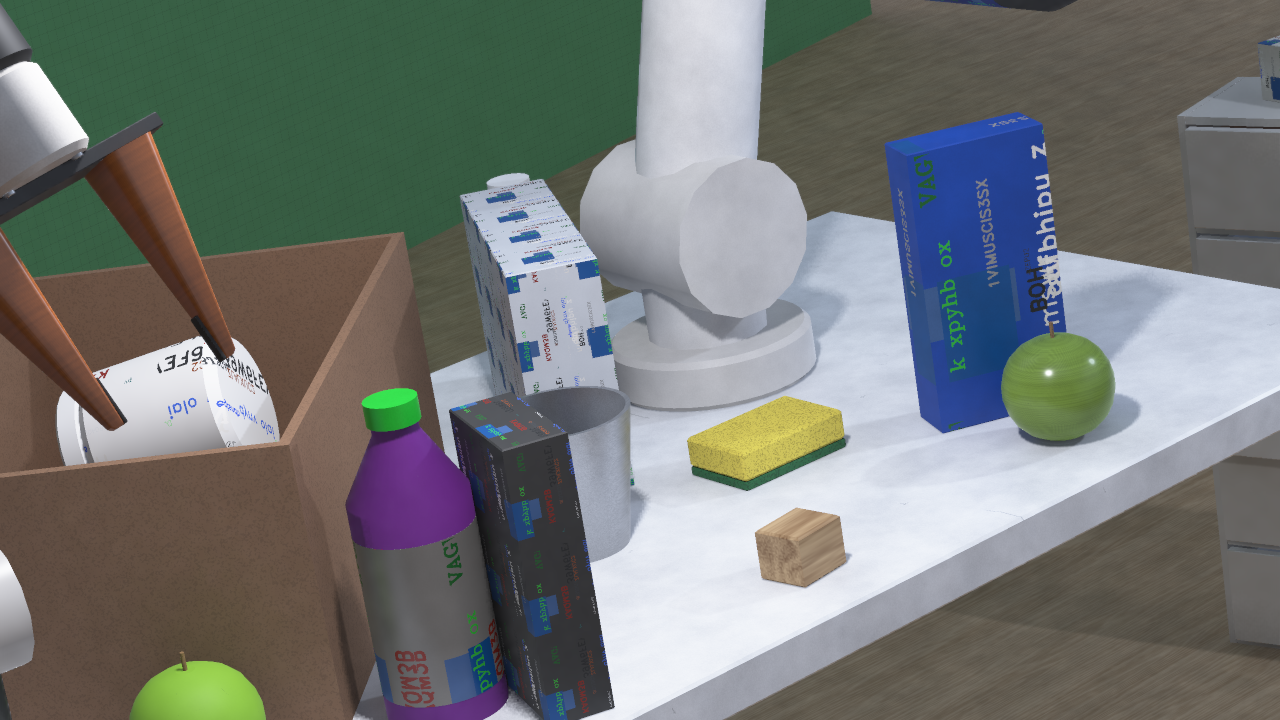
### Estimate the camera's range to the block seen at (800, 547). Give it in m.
1.77 metres.

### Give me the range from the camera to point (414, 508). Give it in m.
1.64 metres.

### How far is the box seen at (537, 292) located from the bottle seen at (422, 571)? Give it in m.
0.33 metres.

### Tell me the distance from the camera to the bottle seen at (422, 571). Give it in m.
1.65 metres.

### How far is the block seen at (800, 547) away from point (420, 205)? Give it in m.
4.11 metres.

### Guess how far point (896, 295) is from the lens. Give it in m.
2.26 metres.

